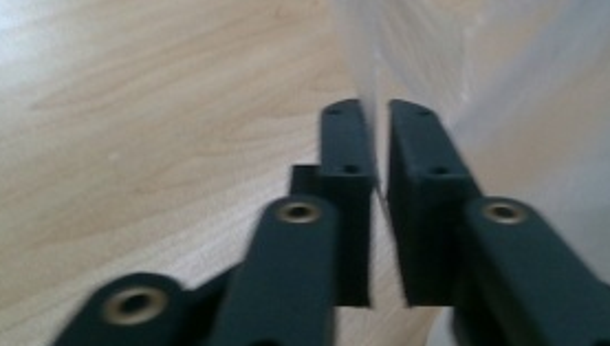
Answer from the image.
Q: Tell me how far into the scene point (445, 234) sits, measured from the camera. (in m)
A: 0.086 m
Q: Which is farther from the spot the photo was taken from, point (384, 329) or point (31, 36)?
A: point (31, 36)
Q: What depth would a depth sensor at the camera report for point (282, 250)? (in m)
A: 0.070 m
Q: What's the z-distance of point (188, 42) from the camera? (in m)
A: 0.228 m
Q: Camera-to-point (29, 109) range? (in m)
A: 0.188 m
